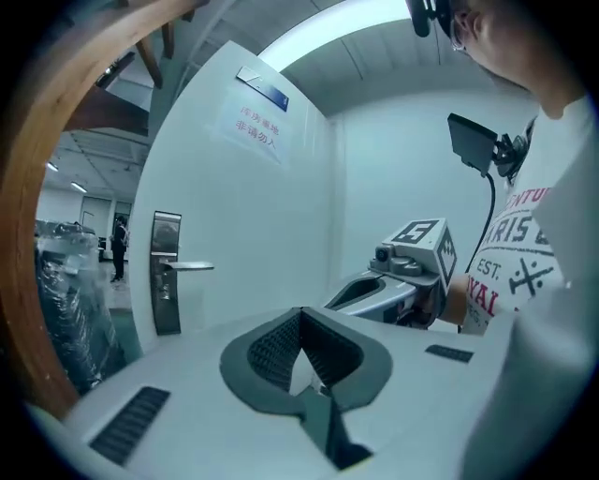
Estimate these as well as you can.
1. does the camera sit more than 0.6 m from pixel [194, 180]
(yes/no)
no
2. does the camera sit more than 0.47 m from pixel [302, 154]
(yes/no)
yes
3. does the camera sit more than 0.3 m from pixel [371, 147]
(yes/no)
yes
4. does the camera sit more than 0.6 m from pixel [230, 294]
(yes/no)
no
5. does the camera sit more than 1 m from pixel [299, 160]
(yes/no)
no
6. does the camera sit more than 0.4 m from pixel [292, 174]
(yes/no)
yes
